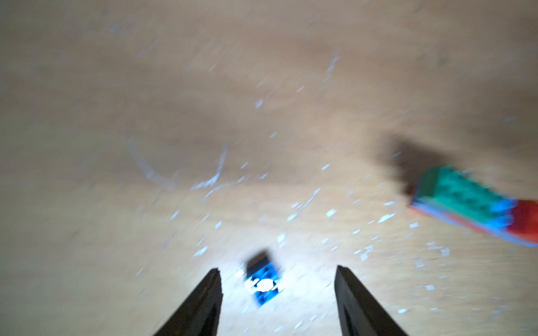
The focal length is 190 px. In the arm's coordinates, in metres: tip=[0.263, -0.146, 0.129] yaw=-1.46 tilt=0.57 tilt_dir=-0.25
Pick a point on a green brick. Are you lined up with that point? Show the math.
Green brick: pixel (449, 191)
Where the gripper would land: (251, 224)
Gap right in the image ≈ 0.182 m
Gap up in the image ≈ 0.035 m
Image right, in the arm's axes = (cos(yaw), sin(yaw)) = (cos(-1.46), sin(-1.46)) = (0.111, -0.994)
Image up, in the arm's axes = (-sin(yaw), cos(yaw)) = (0.994, 0.111)
Move = gap right × image right + gap up × image up = 0.182 × (0.111, -0.994) + 0.035 × (0.994, 0.111) = (0.055, -0.177) m
Goal = tip + move = (0.263, -0.146) + (0.055, -0.177) = (0.318, -0.323) m
Length of the move = √(0.055² + (-0.177)²) = 0.185 m
Lined up (within 0.02 m)? 0.185 ≥ 0.02, so no
